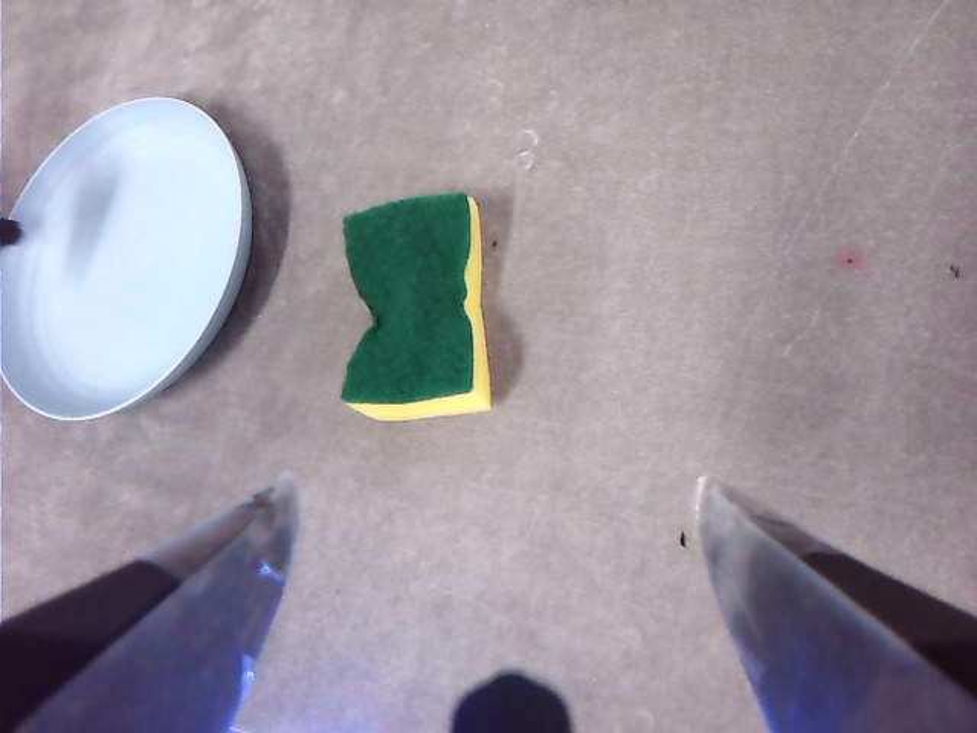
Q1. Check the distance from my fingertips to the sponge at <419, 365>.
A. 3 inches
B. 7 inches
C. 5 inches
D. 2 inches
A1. B

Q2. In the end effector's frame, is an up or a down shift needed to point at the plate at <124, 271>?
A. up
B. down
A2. B

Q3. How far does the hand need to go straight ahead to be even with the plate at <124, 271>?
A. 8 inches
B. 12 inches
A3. B

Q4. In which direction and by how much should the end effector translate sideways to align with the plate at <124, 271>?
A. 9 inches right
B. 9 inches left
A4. B

